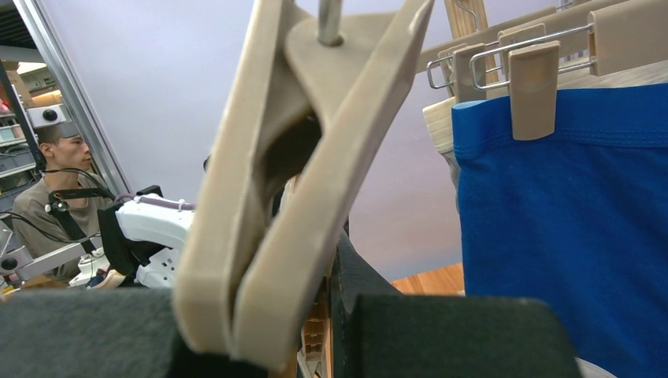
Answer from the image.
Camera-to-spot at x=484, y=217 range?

209 mm

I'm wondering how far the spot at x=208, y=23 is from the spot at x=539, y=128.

682 mm

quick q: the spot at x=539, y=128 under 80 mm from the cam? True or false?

False

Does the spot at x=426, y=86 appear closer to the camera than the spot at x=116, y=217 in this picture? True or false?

False

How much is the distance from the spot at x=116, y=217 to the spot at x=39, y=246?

445 mm

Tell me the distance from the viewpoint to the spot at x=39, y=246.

757 mm

